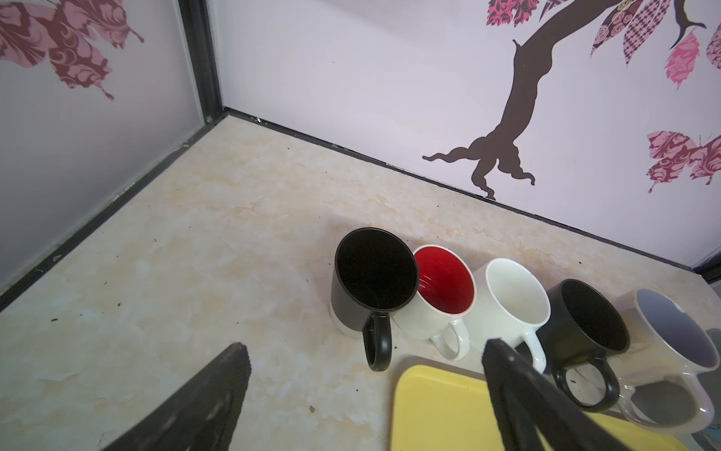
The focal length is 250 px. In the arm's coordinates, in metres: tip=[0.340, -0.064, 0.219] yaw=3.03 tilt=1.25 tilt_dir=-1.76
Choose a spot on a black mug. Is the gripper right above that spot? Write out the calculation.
Black mug: at (369, 264)
Going straight down, the gripper lands at: (311, 432)
Gap right in the picture ≈ 0.045 m
Gap up in the picture ≈ 0.147 m
Picture right, in the arm's axes = (cos(yaw), sin(yaw)) = (cos(3.03), sin(3.03)) = (-0.994, 0.111)
Picture up, in the arm's axes = (-sin(yaw), cos(yaw)) = (-0.111, -0.994)
Move = gap right × picture right + gap up × picture up = 0.045 × (-0.994, 0.111) + 0.147 × (-0.111, -0.994) = (-0.061, -0.141) m
New position = tip + move = (0.340, -0.064) + (-0.061, -0.141) = (0.279, -0.205) m
Distance to move = √((-0.061)² + (-0.141)²) = 0.154 m
Lined up (within 0.02 m)? 0.154 ≥ 0.02, so no
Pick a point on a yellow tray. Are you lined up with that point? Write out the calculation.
Yellow tray: at (444, 417)
Going straight down, the gripper lands at: (311, 432)
Gap right in the picture ≈ 0.140 m
Gap up in the picture ≈ 0.014 m
Picture right, in the arm's axes = (cos(yaw), sin(yaw)) = (cos(3.03), sin(3.03)) = (-0.994, 0.111)
Picture up, in the arm's axes = (-sin(yaw), cos(yaw)) = (-0.111, -0.994)
Move = gap right × picture right + gap up × picture up = 0.140 × (-0.994, 0.111) + 0.014 × (-0.111, -0.994) = (-0.141, 0.002) m
New position = tip + move = (0.340, -0.064) + (-0.141, 0.002) = (0.199, -0.062) m
Distance to move = √((-0.141)² + 0.002²) = 0.141 m
Lined up (within 0.02 m)? 0.141 ≥ 0.02, so no
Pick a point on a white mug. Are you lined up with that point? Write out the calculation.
White mug: at (501, 323)
Going straight down, the gripper lands at: (311, 432)
Gap right in the picture ≈ 0.194 m
Gap up in the picture ≈ 0.086 m
Picture right, in the arm's axes = (cos(yaw), sin(yaw)) = (cos(3.03), sin(3.03)) = (-0.994, 0.111)
Picture up, in the arm's axes = (-sin(yaw), cos(yaw)) = (-0.111, -0.994)
Move = gap right × picture right + gap up × picture up = 0.194 × (-0.994, 0.111) + 0.086 × (-0.111, -0.994) = (-0.202, -0.064) m
New position = tip + move = (0.340, -0.064) + (-0.202, -0.064) = (0.138, -0.128) m
Distance to move = √((-0.202)² + (-0.064)²) = 0.212 m
Lined up (within 0.02 m)? 0.212 ≥ 0.02, so no
